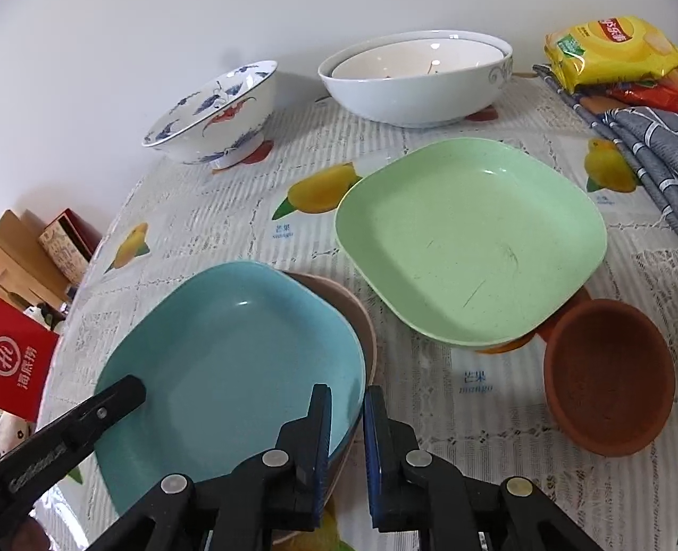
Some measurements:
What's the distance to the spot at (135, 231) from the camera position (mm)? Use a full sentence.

The photo places the spot at (135, 231) at a depth of 352 mm.

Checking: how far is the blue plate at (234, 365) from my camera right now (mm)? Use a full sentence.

Looking through the camera, the blue plate at (234, 365) is about 176 mm away.

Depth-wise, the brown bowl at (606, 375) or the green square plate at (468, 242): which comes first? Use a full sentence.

Checking the brown bowl at (606, 375) against the green square plate at (468, 242), the one with less depth is the brown bowl.

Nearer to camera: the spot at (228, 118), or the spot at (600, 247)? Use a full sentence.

Out of the spot at (228, 118) and the spot at (600, 247), closest to the camera is the spot at (600, 247).

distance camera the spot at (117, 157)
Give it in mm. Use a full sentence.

Judging by eye, the spot at (117, 157) is 485 mm from the camera.

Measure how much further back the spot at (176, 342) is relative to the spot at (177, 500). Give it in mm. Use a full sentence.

The spot at (176, 342) sits deeper in the scene than the spot at (177, 500), by 132 mm.

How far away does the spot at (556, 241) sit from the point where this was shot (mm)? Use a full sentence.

From the viewpoint of this photo, the spot at (556, 241) is 175 mm away.

